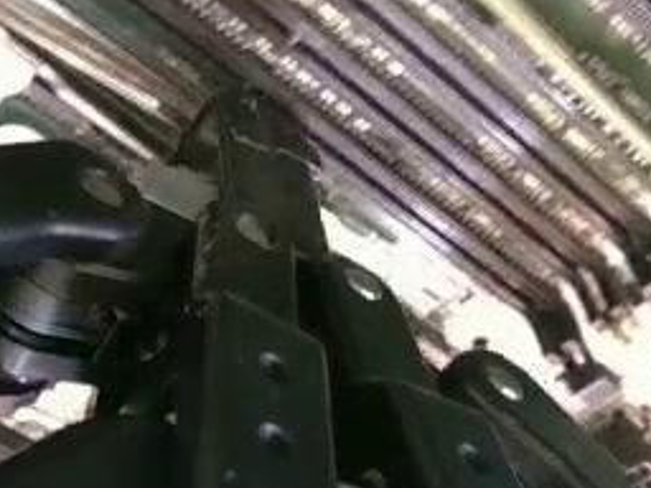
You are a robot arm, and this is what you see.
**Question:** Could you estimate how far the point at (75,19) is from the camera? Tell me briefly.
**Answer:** The depth is 5.7 inches.

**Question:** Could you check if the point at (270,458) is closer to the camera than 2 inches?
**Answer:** no

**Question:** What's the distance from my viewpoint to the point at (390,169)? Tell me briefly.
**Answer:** 6.6 inches from the camera.

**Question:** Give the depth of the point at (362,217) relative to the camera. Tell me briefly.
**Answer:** Around 6.8 inches.

